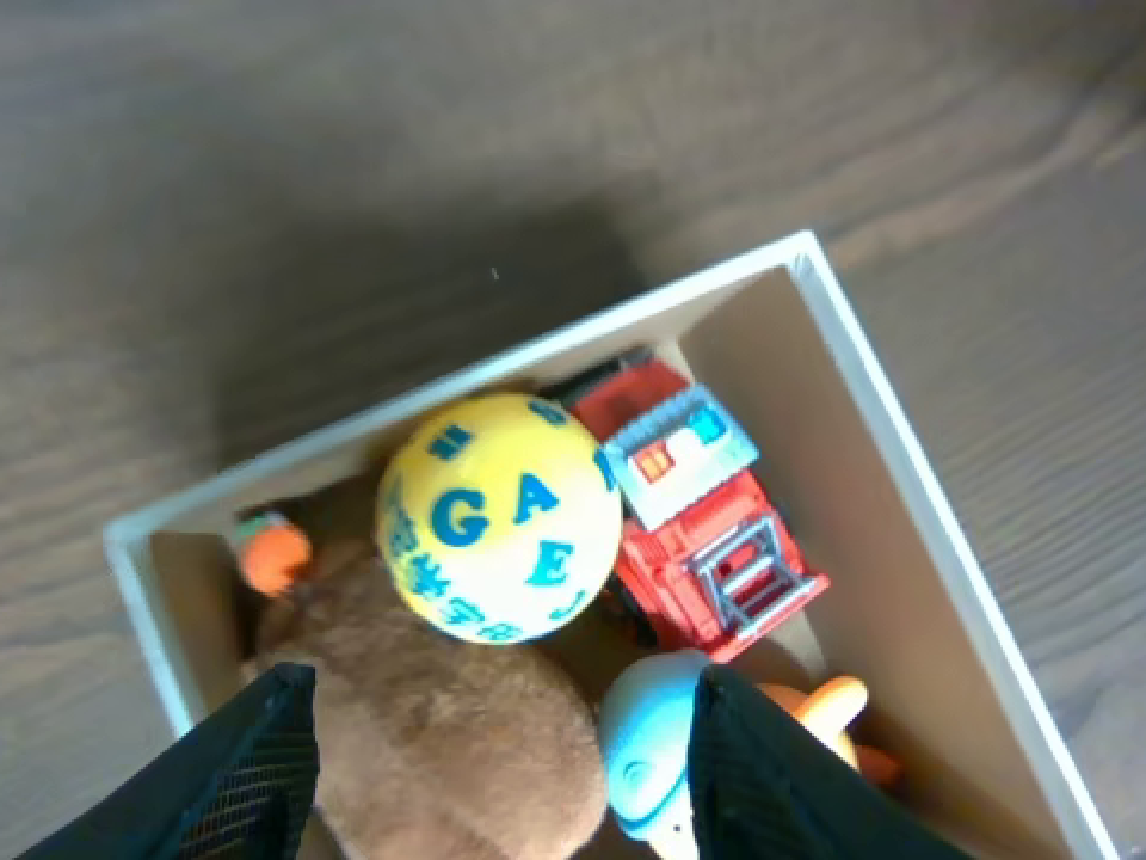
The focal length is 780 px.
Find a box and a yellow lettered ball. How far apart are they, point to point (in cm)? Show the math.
Box: at (753, 323), depth ~ 22.7 cm
Yellow lettered ball: at (497, 488), depth ~ 19.1 cm
Gap across the image ~ 8.8 cm
Depth gap = 22.7 - 19.1 = 3.6 cm
Total distance = sqrt(gap across the image**2 + depth gap**2) = sqrt(8.8**2 + 3.6**2) = 9.5 cm
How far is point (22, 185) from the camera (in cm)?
27.8
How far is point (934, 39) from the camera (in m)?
0.328
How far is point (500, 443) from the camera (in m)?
0.194
